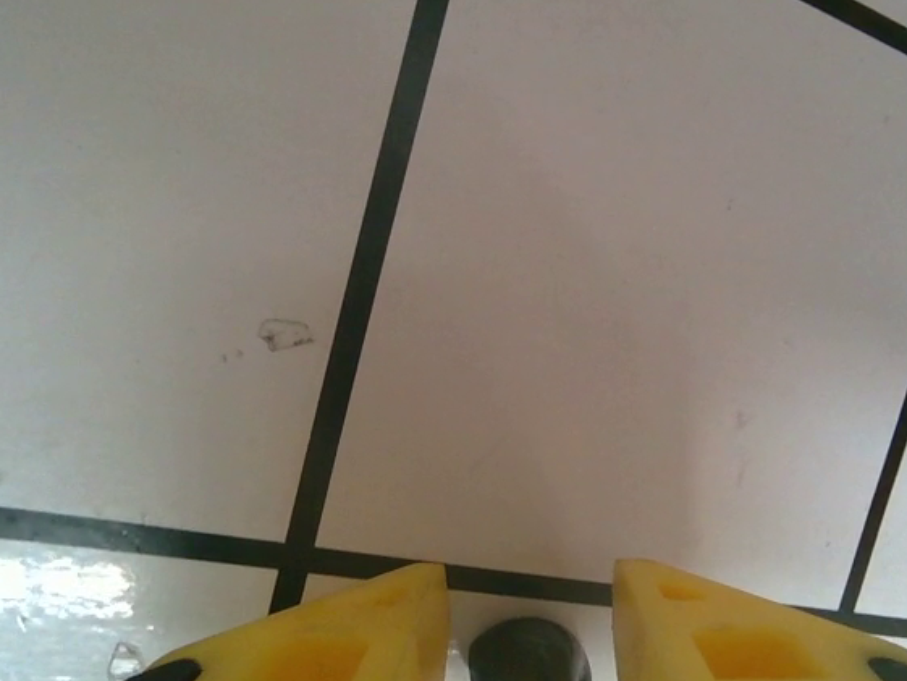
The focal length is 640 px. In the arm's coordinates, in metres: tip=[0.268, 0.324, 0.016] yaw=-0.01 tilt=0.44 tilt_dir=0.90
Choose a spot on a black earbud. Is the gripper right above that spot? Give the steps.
Black earbud: pixel (529, 676)
Spot straight below the gripper: (520, 578)
Error right in the image: about -0.001 m
Error up in the image: about -0.012 m
Image right, in the arm's axes = (cos(yaw), sin(yaw)) = (cos(-0.01), sin(-0.01)) = (1.000, -0.010)
Image up, in the arm's axes = (-sin(yaw), cos(yaw)) = (0.010, 1.000)
Move = error right * image right + error up * image up = -0.001 * (1.000, -0.010) + (-0.012) * (0.010, 1.000) = (-0.001, -0.012) m
Target = tip + move = (0.268, 0.324) + (-0.001, -0.012) = (0.267, 0.312) m
Length of the move = sqrt((-0.001)^2 + (-0.012)^2) = 0.012 m
Lined up (within 0.02 m)? 0.012 < 0.02, so yes
